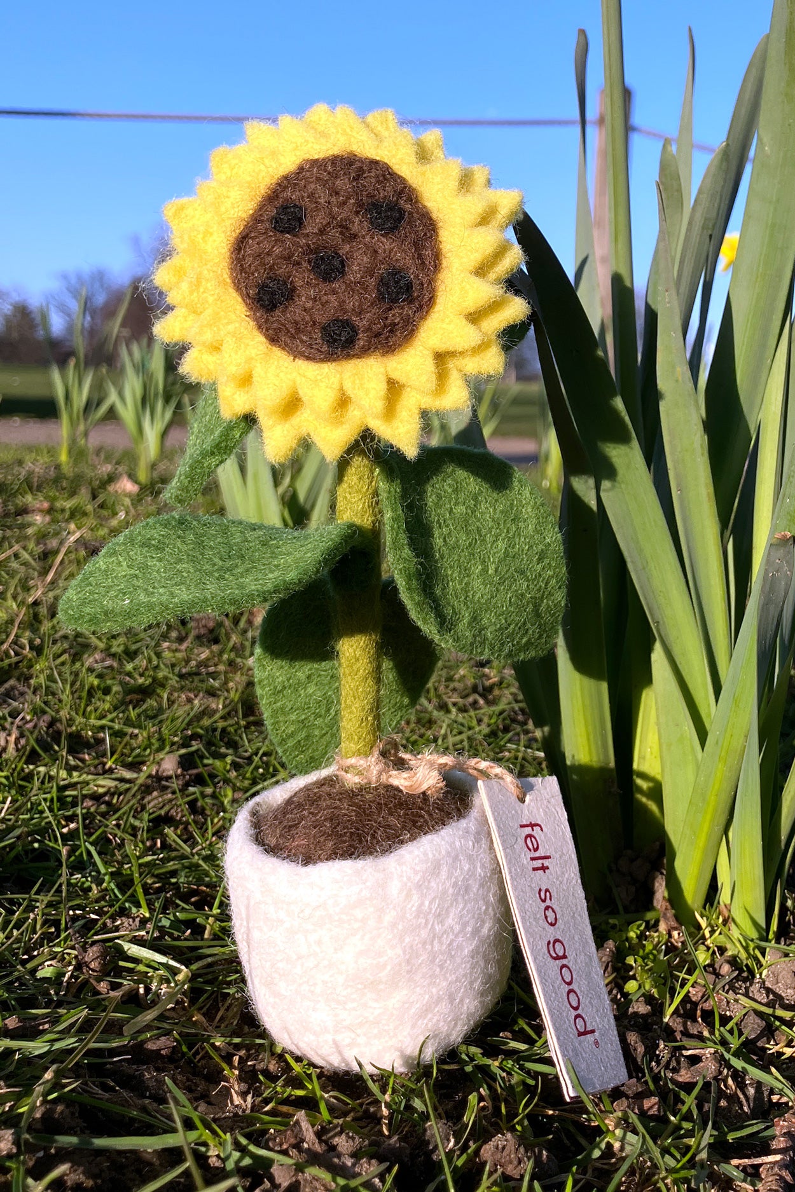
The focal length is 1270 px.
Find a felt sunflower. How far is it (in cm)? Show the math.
Pixel: (341, 280)
Edge pixels: (159, 323), (520, 252)
Apparent span = sqrt((520 - 159)**2 + (323 - 252)**2) = 368 px
True span ~ 7.0 cm
Depth = focal length * true span / apparent span = 1270 * 7.0 / 368 = 24.2 cm
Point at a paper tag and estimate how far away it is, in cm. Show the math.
Pixel: (556, 931)
Edge pixels: (522, 783), (596, 1091)
Apparent span = sqrt((596 - 522)**2 + (1091 - 783)**2) = 317 px
True span ~ 6.6 cm
Depth = focal length * true span / apparent span = 1270 * 6.6 / 317 = 26.4 cm
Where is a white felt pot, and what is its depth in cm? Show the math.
Pixel: (371, 941)
Edge pixels: (235, 936), (509, 945)
Apparent span = sqrt((509 - 235)**2 + (945 - 936)**2) = 274 px
True span ~ 5.6 cm
Depth = focal length * true span / apparent span = 1270 * 5.6 / 274 = 26.0 cm
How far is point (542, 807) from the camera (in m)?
0.276
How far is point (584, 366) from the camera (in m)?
0.284
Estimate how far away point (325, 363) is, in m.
0.240
